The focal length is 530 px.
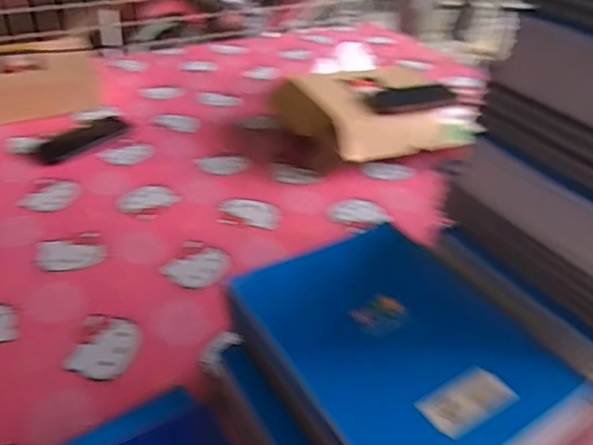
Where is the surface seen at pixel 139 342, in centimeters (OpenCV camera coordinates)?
(-17.2, 13.2, 57.0)

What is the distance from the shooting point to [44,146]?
0.903 meters

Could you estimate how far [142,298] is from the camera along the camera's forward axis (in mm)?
621

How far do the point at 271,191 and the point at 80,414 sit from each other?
441 millimetres

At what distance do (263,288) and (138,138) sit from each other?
1.843 ft

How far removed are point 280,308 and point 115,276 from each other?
271mm

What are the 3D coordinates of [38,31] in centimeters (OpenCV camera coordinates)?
(-59.8, -44.1, 119.2)

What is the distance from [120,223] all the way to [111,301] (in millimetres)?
155

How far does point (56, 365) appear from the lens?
0.542 metres

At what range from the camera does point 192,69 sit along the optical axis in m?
1.226

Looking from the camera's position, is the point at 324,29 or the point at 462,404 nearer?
the point at 462,404

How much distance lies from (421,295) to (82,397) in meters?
0.354

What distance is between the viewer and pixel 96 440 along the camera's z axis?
400 mm

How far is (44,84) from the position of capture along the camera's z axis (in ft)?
3.102

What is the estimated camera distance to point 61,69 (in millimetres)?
976

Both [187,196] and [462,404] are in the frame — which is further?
[187,196]

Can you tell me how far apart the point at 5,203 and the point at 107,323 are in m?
0.308

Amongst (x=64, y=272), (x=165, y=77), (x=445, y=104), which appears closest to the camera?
(x=64, y=272)

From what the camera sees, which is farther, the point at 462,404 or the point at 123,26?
the point at 123,26

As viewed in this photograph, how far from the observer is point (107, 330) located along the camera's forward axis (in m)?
0.585

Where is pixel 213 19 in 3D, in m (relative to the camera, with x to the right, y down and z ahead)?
(-0.235, -0.576, 1.479)

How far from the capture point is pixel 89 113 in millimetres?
1000

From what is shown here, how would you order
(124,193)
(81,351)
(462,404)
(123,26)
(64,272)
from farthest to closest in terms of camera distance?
(123,26)
(124,193)
(64,272)
(81,351)
(462,404)
